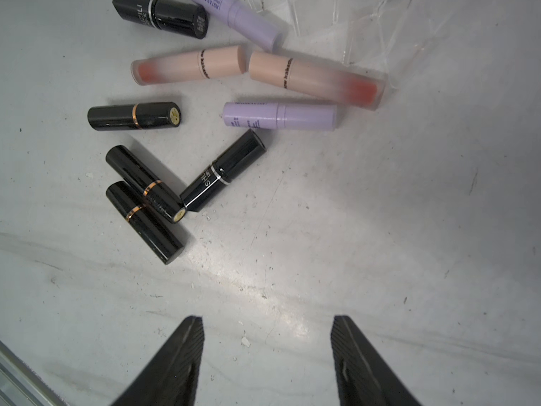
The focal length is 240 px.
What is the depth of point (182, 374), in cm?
7.4
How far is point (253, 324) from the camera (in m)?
0.199
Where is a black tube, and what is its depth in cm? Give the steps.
Pixel: (163, 14)
Endpoints: (112, 1), (207, 23)
Apparent size = √((207 - 112)² + (23 - 1)²) = 98 px
Actual size ≈ 7.9 cm
Depth = focal length · actual size / apparent size = 240 · 7.9 / 98 = 19.3 cm
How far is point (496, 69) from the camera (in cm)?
14.8
